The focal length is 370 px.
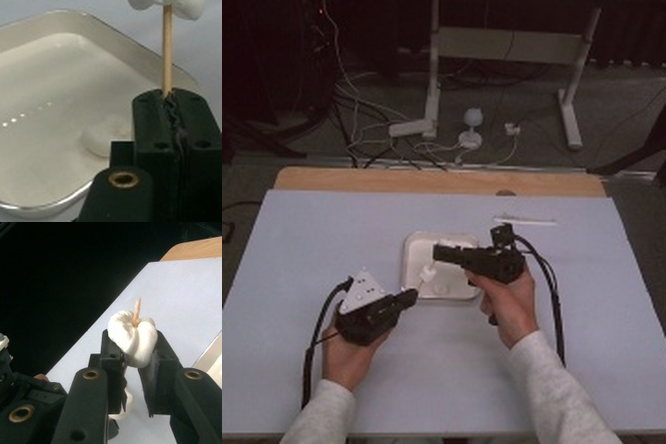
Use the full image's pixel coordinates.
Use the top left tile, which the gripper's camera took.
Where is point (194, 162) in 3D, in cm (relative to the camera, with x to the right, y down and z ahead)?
(1.7, 1.1, 7.5)

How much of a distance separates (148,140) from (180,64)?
21.8 cm

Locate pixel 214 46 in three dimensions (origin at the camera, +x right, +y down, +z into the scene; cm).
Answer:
(9.0, -5.6, 31.3)

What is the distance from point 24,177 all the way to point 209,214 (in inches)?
5.52

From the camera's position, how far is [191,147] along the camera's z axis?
0.076m

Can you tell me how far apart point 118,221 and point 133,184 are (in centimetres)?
1.1

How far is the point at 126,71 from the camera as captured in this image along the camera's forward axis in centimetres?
27.3

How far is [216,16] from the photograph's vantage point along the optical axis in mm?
355

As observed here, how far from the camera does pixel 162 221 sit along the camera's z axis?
0.254 feet

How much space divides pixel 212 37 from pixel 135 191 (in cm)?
28.2

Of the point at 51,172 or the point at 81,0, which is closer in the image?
the point at 51,172

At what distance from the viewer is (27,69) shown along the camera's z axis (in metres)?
0.268

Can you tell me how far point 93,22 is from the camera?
29.5cm

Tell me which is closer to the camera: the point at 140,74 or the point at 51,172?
the point at 51,172

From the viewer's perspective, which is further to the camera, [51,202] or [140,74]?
[140,74]

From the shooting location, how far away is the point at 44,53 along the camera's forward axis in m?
0.285

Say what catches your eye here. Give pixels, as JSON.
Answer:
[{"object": "thin wooden skewer", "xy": [165, 51]}]

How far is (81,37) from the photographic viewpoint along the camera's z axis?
30.3 centimetres
